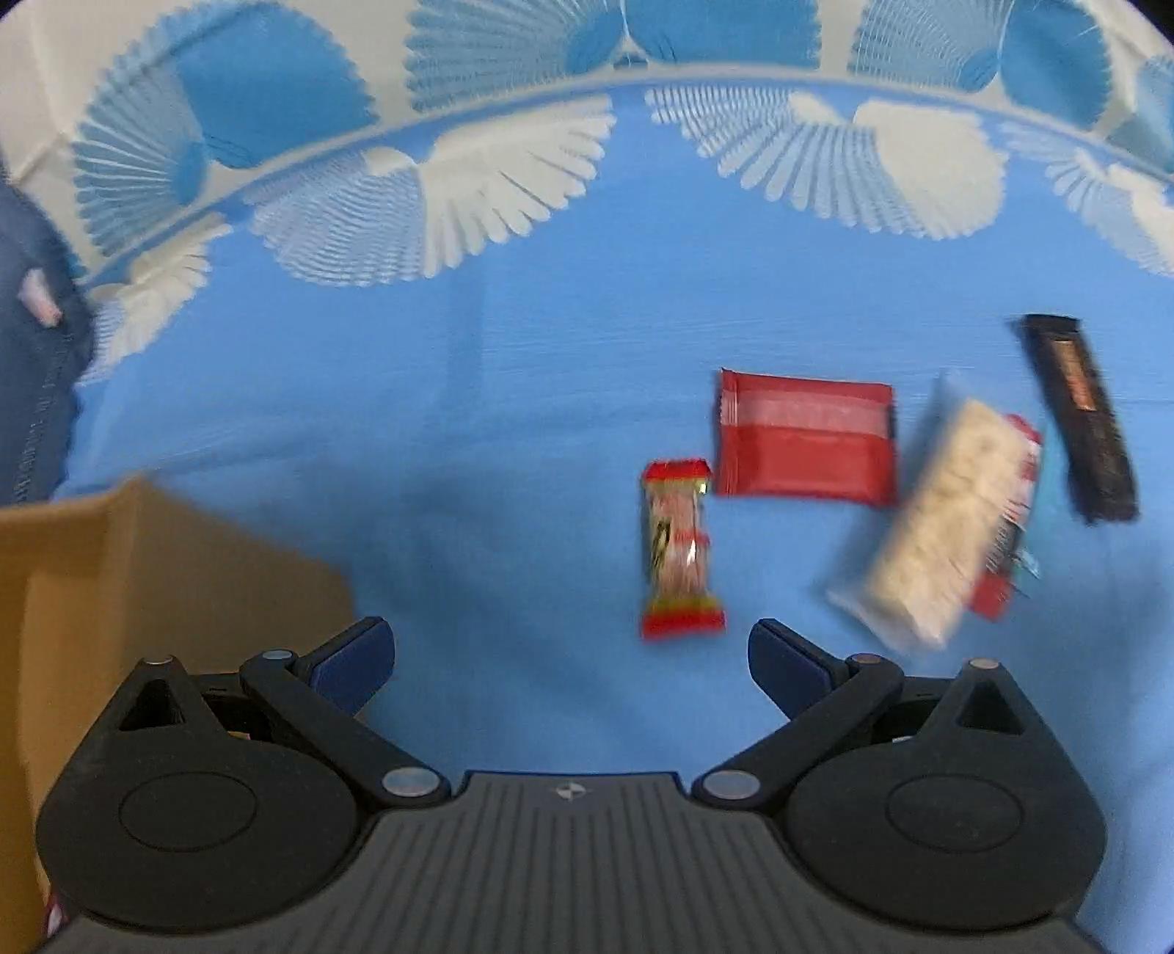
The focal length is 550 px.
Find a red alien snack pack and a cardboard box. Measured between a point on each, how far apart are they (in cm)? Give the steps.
Red alien snack pack: pixel (682, 604), depth: about 20.4 cm
Cardboard box: pixel (111, 581), depth: about 10.3 cm
Offset across the image: about 16.4 cm
Depth offset = 20.4 - 10.3 = 10.1 cm
Total distance = sqrt(offset across the image^2 + depth offset^2) = sqrt(16.4^2 + 10.1^2) = 19.3 cm
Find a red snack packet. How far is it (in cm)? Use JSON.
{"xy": [792, 435], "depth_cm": 21.8}
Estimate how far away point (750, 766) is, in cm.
6.2
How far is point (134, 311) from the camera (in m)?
0.335
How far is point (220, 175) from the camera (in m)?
0.294
